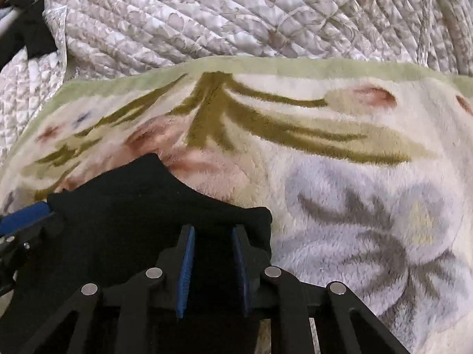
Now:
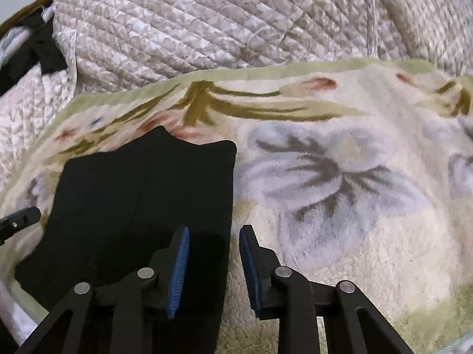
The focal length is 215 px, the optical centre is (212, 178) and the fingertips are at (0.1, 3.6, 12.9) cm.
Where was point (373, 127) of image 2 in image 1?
[443, 182]
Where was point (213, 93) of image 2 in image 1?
[232, 91]
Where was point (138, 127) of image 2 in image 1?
[126, 138]
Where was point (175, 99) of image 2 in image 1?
[179, 98]
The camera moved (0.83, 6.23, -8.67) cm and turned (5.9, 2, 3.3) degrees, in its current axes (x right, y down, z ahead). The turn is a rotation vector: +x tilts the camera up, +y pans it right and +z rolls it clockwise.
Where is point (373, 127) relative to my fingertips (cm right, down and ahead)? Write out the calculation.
Match in image 1: (443, 182)
Lens distortion: too large to triangulate
Depth ≈ 19.4 cm
Right of the camera ≈ 18.9 cm
Down from the camera ≈ -5.9 cm
From the fingertips = (right, down, depth) − fingertips = (18.9, -5.9, 19.4) − (0.1, 3.6, 12.9) = (18.8, -9.5, 6.5) cm
Between the fingers? no
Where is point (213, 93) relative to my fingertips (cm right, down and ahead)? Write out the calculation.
Match in image 1: (232, 91)
Lens distortion: too large to triangulate
Depth ≈ 33.2 cm
Right of the camera ≈ 0.2 cm
Down from the camera ≈ -13.9 cm
From the fingertips = (right, down, depth) − fingertips = (0.2, -13.9, 33.2) − (0.1, 3.6, 12.9) = (0.1, -17.5, 20.3) cm
Between the fingers? no
